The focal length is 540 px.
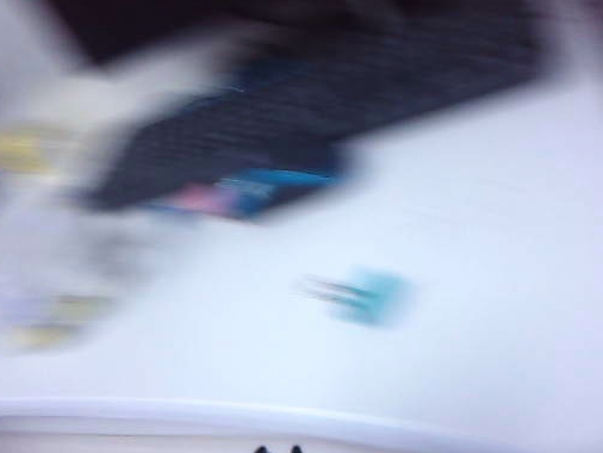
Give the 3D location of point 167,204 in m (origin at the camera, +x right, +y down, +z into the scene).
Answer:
(-0.115, -0.019, 0.474)

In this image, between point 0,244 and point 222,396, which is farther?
point 0,244

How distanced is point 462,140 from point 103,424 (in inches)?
10.90

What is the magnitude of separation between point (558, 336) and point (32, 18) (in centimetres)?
76.0

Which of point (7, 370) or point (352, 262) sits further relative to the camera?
point (7, 370)

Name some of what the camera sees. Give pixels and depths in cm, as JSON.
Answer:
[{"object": "teal clip", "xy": [365, 297], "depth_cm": 26.2}, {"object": "jar", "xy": [30, 239], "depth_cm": 57.5}]

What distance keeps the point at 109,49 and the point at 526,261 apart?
1.645 ft

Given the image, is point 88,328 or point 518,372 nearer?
point 518,372

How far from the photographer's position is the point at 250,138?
439mm

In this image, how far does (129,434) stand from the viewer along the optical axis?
326mm

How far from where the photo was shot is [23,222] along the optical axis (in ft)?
2.077

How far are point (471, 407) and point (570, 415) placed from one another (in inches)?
1.30

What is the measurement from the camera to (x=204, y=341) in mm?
298

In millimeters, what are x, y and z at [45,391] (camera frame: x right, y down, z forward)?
(-152, 99, 332)

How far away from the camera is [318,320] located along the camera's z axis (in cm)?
26.6

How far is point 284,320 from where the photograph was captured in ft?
0.915

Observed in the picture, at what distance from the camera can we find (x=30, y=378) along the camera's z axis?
354 mm

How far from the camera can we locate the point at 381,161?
1.188ft
